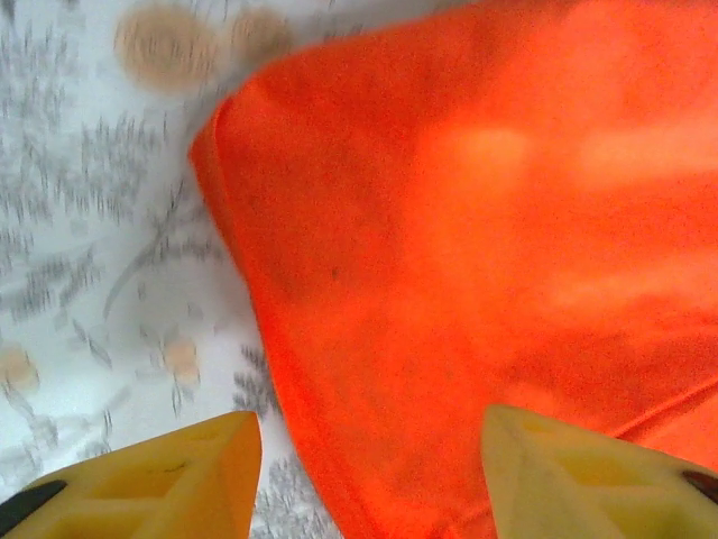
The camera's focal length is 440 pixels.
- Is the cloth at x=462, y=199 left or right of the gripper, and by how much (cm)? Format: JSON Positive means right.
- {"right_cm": 4.7}
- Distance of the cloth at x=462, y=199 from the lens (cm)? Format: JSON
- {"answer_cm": 21.4}
